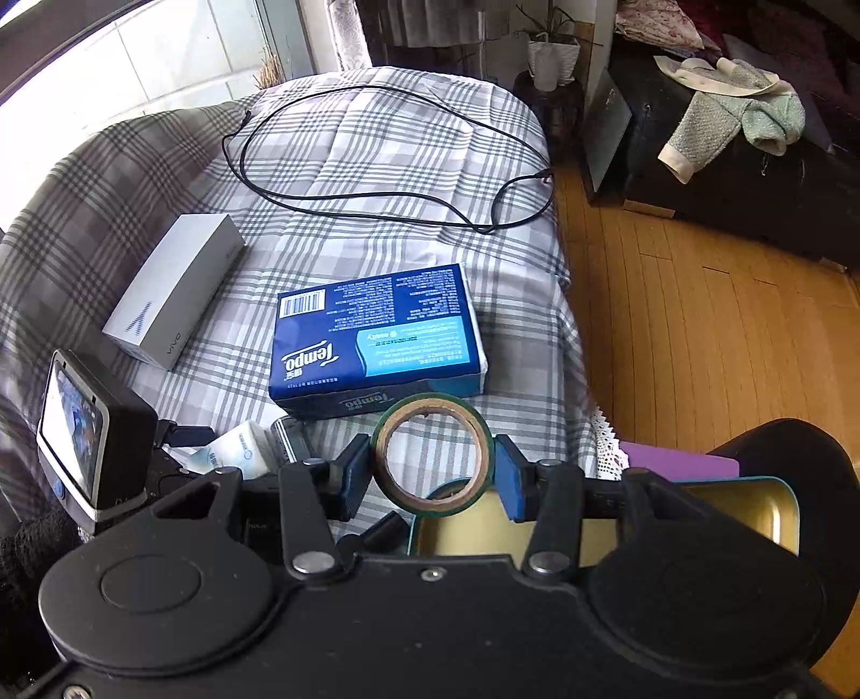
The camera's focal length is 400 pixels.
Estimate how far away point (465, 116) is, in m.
0.523
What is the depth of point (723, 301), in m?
0.792
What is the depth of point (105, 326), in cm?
33.3
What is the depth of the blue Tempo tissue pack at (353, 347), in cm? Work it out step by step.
Actual size ≈ 15.4 cm
Edge pixels: (271, 361), (476, 327)
Size in the image = √((476 - 271)² + (361 - 327)²) = 208 px
Distance = focal length × actual size / size in the image = 400 × 15.4 / 208 = 29.6 cm
